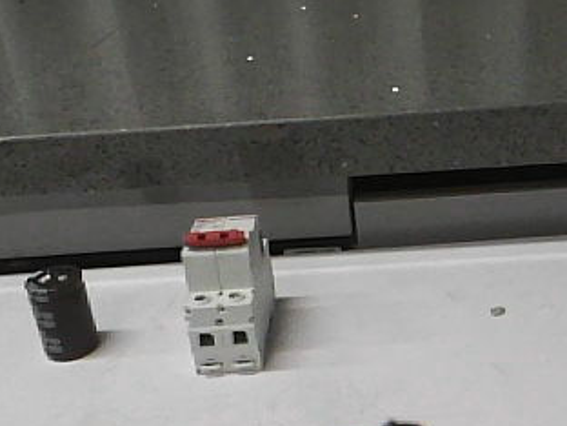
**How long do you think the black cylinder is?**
51 millimetres.

